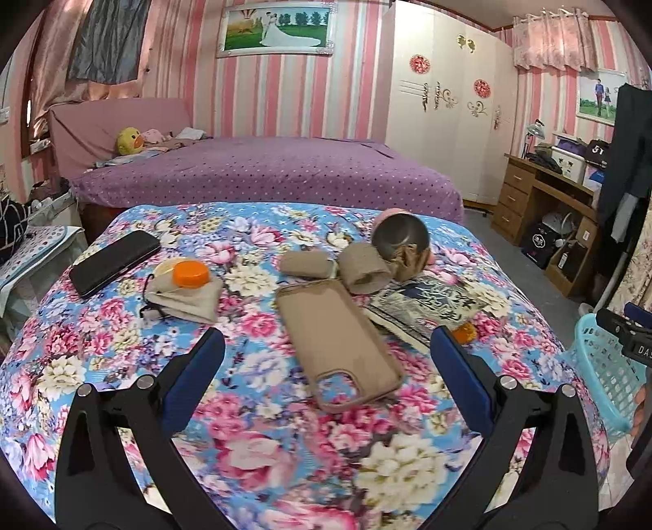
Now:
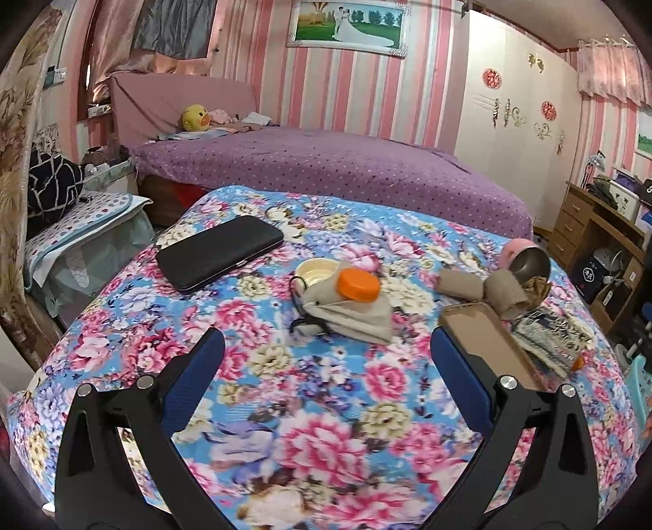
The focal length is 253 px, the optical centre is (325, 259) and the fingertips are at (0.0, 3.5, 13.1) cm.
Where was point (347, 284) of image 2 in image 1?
[177, 274]
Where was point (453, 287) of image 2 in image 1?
[298, 267]
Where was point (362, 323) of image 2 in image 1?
[188, 306]
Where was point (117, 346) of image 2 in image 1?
[41, 340]
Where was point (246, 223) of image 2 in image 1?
[134, 237]
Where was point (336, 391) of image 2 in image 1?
[162, 361]
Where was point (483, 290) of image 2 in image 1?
[336, 266]
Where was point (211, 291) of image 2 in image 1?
[100, 294]
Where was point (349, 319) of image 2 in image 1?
[178, 302]
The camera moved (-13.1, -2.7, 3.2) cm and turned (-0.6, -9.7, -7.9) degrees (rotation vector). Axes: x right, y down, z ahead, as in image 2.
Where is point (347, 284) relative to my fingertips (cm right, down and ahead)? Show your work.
In image 1: (177, 274)
Lens distortion: too large to triangulate
Estimated depth ≈ 21.5 cm
Right of the camera = (x - centre x) × depth / focal length = (347 - 325) × 21.5 / 253 = 1.9 cm
Down from the camera = (y - centre y) × depth / focal length = (284 - 259) × 21.5 / 253 = 2.1 cm
From the fingertips = (right, down, depth) - fingertips = (1.9, 2.1, 21.5) - (0.0, 3.5, 13.1) = (1.9, -1.4, 8.4) cm
Would the fingertips close on that exact spot? no
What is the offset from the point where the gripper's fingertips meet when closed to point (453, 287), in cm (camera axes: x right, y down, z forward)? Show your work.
In image 1: (298, 267)
Lens distortion: too large to triangulate
Estimated depth ≈ 25.5 cm
Right of the camera ≈ 14.3 cm
Down from the camera ≈ 3.1 cm
From the fingertips = (right, down, depth) - fingertips = (14.3, 3.1, 25.5) - (0.0, 3.5, 13.1) = (14.3, -0.4, 12.4) cm
Would the fingertips close on that exact spot? no
